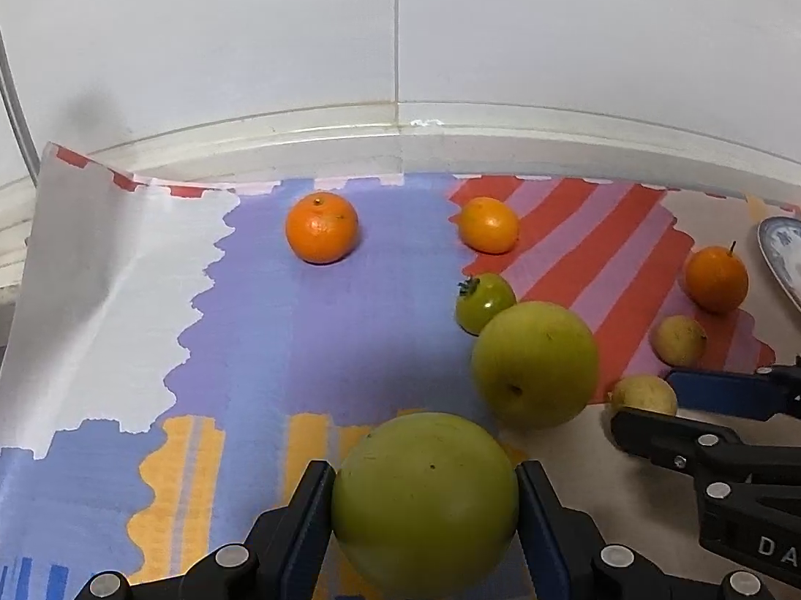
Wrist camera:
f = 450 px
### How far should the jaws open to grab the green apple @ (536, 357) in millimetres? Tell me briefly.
46 mm or so.

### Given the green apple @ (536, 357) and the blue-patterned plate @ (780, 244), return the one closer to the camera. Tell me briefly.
The green apple, by the look of it.

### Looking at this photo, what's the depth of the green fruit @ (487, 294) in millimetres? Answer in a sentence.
The camera is 195 mm from the green fruit @ (487, 294).

